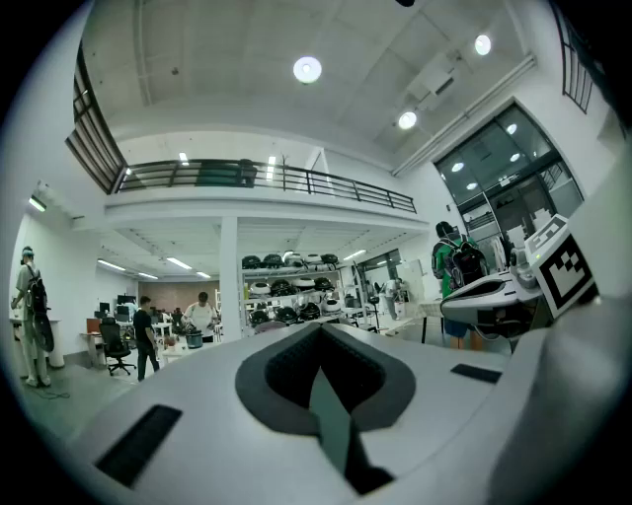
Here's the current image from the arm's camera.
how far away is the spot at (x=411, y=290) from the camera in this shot 4299 millimetres.
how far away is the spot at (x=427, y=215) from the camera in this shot 4164 millimetres.
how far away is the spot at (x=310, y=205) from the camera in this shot 2537 millimetres.
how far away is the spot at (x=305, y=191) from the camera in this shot 2948 millimetres.
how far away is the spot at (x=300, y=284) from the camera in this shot 2192 millimetres.
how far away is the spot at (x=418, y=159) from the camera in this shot 3963 millimetres.
